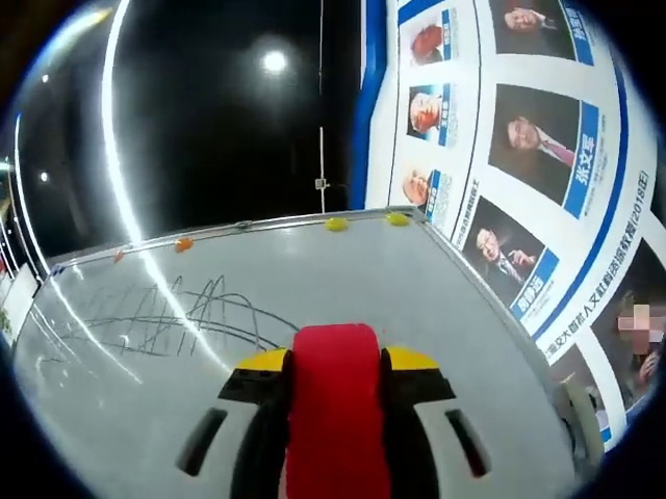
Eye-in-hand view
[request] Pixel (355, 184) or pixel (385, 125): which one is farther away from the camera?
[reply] pixel (355, 184)
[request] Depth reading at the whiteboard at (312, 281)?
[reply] 7.5 in
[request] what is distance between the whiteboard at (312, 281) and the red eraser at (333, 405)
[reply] 4.7 in
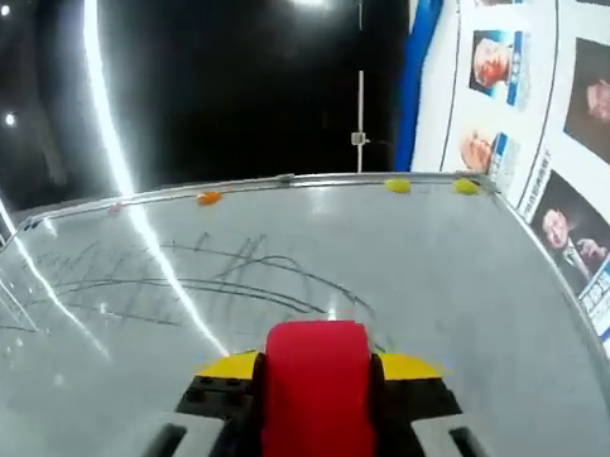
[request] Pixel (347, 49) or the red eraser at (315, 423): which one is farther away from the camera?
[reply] pixel (347, 49)
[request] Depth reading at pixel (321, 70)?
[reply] 56.6 in
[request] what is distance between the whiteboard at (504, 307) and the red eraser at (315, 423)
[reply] 5.6 in
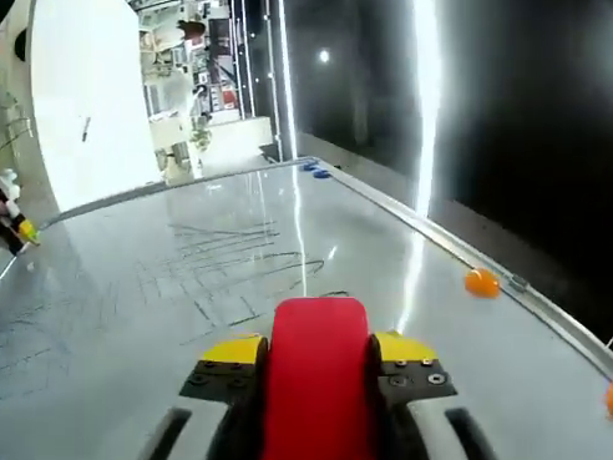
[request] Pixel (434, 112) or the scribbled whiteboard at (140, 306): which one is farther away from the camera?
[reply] pixel (434, 112)
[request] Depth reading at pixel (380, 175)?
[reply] 99.9 in
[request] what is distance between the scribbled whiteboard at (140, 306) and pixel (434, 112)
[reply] 73.3 in
